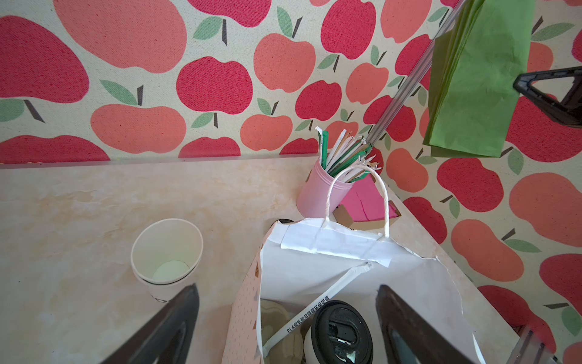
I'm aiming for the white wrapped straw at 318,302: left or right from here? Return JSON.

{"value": "right"}

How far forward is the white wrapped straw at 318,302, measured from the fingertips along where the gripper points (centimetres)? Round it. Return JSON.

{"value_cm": 13}

